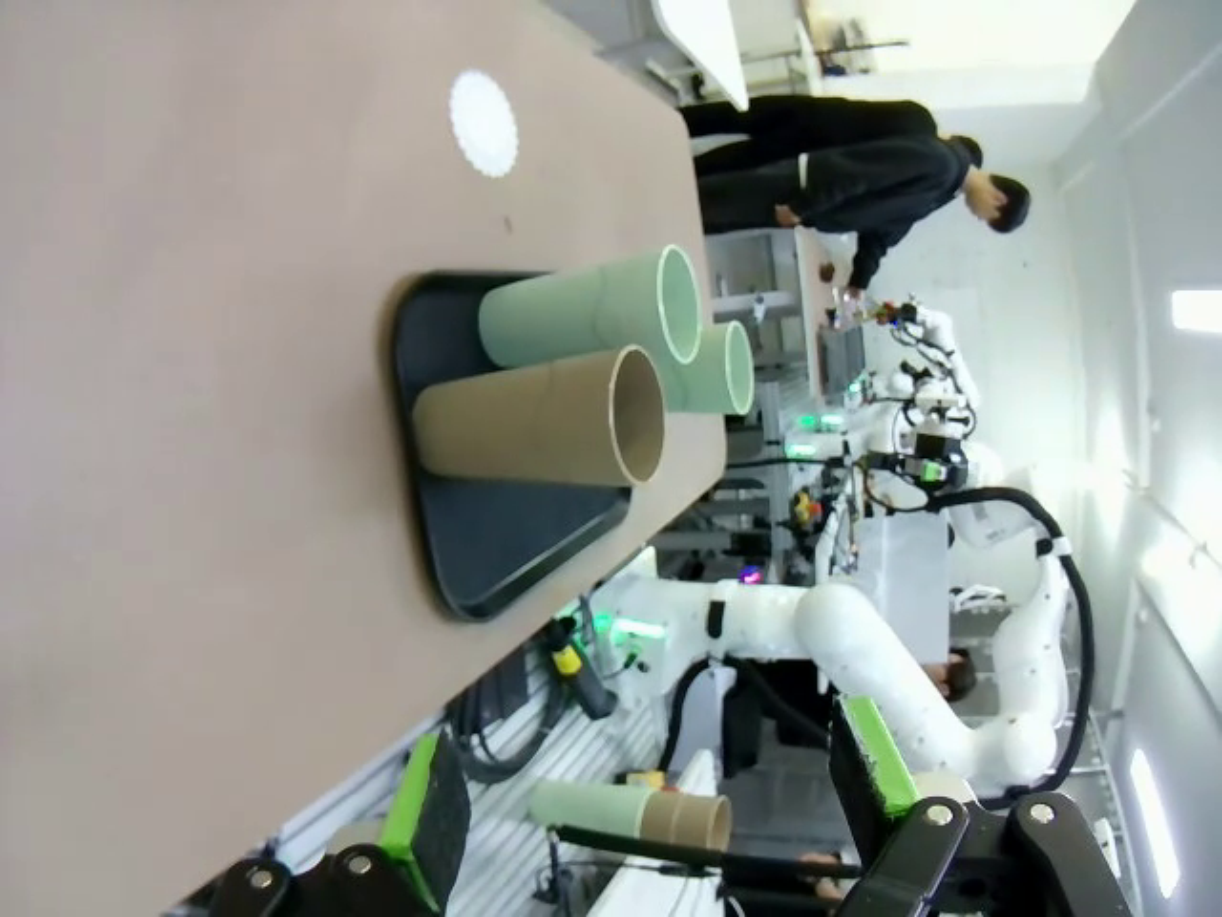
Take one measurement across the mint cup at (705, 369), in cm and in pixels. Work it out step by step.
Actual size ≈ 7.5 cm
Endpoints: (705, 329), (705, 411)
Apparent size = 411 - 329 = 82 px
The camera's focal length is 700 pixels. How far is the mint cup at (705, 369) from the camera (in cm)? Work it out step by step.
Distance = focal length × actual size / apparent size = 700 × 7.5 / 82 = 64.0 cm
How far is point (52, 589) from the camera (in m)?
0.237
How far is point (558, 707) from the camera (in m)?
0.899
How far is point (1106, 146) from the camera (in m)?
3.046
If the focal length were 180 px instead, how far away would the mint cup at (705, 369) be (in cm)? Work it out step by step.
Distance = focal length × actual size / apparent size = 180 × 7.5 / 82 = 16.5 cm
